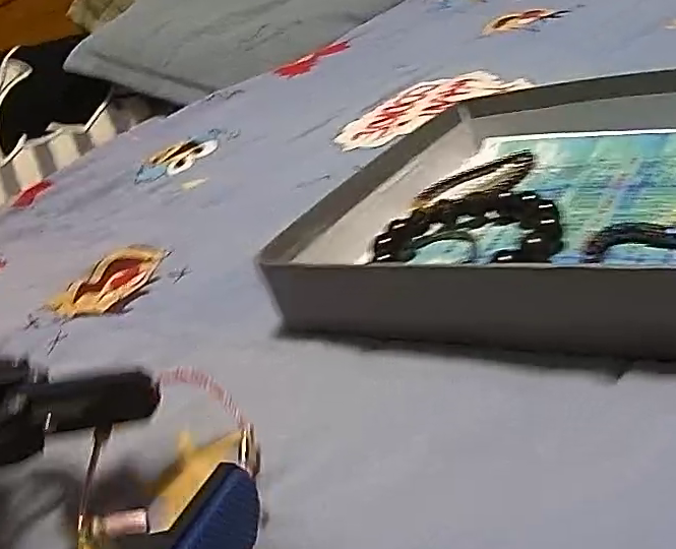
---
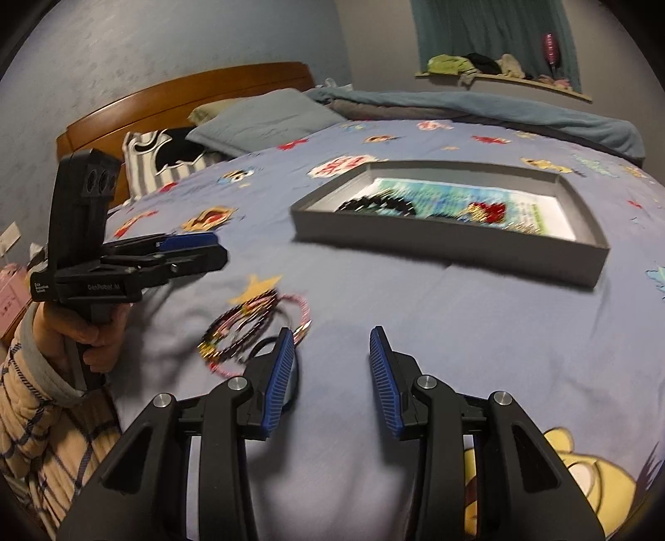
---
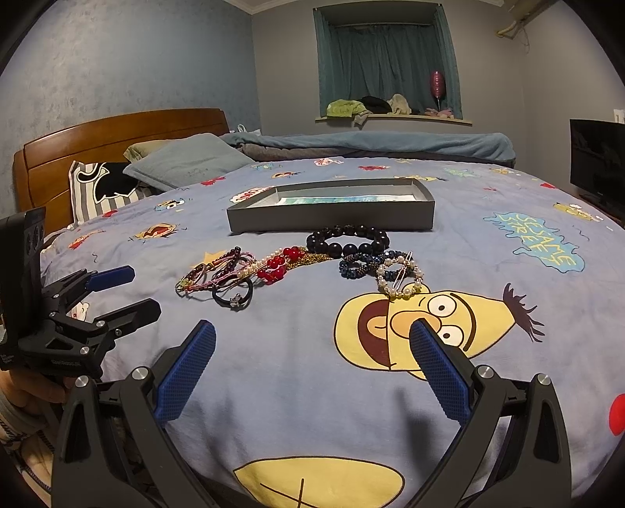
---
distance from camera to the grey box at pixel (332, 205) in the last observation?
11.5 inches.
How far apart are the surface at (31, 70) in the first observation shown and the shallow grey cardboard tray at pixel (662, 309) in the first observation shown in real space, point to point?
46.7 inches.
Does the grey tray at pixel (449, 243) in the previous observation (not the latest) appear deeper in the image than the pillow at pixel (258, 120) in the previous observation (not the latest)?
No.
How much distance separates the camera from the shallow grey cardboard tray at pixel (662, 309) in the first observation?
5.9 inches.
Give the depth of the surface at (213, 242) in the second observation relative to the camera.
9.0 inches.
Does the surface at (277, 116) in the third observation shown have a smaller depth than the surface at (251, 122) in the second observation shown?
No.
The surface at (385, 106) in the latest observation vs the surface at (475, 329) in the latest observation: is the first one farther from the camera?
Yes.
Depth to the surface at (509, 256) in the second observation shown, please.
5.8 inches.
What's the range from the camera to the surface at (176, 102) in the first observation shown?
36.7 inches.
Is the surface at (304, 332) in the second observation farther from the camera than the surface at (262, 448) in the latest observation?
Yes.
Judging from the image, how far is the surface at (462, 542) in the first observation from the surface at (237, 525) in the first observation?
2.5 inches.
